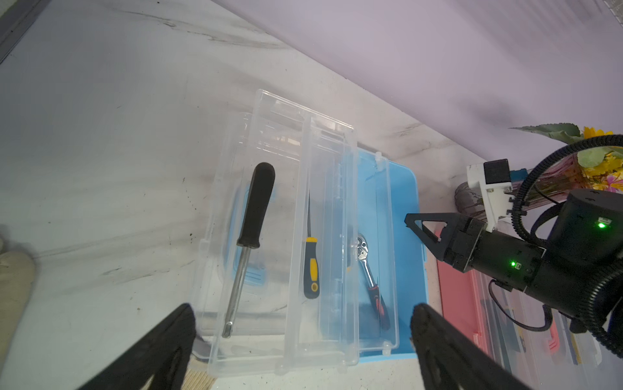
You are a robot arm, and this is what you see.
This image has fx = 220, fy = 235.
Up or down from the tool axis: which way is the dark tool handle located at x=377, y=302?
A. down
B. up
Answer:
A
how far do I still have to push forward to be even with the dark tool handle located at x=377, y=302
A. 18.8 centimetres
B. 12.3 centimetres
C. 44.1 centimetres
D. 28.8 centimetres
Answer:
A
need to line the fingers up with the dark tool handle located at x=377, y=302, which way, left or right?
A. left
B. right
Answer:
B
